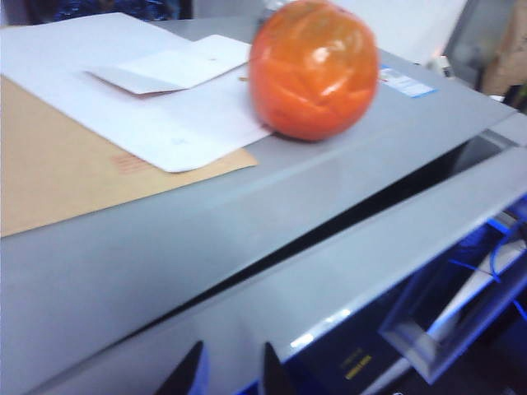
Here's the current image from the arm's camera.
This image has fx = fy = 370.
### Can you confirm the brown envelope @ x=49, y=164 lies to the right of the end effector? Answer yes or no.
no

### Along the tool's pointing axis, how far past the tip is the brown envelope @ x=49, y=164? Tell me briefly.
About 90 millimetres.

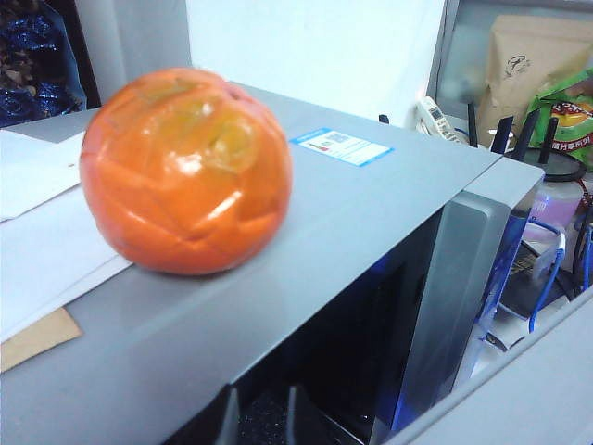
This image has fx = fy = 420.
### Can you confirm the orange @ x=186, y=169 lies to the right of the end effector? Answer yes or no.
no

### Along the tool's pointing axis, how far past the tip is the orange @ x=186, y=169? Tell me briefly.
About 60 millimetres.

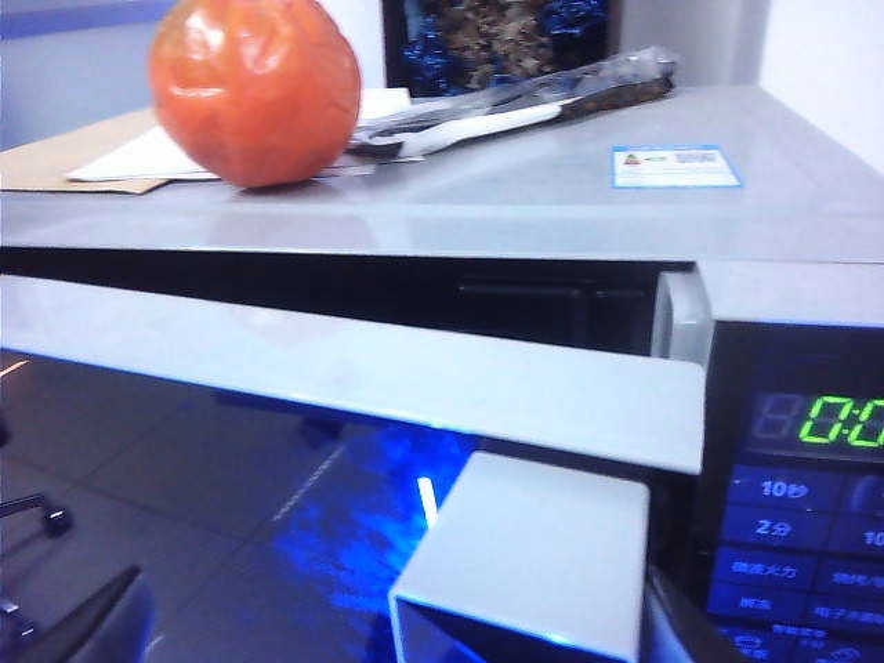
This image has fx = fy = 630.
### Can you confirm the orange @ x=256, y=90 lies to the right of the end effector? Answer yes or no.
no

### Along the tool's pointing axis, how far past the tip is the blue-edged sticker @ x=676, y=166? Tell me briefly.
About 205 millimetres.

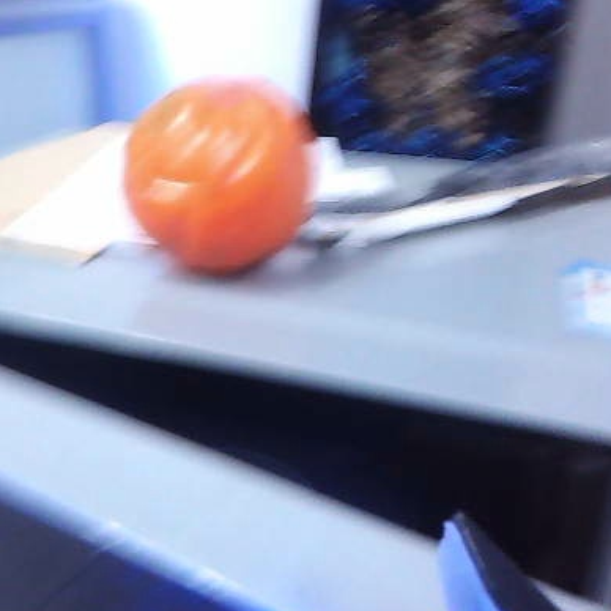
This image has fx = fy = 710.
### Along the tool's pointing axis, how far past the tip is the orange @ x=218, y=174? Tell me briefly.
About 167 millimetres.

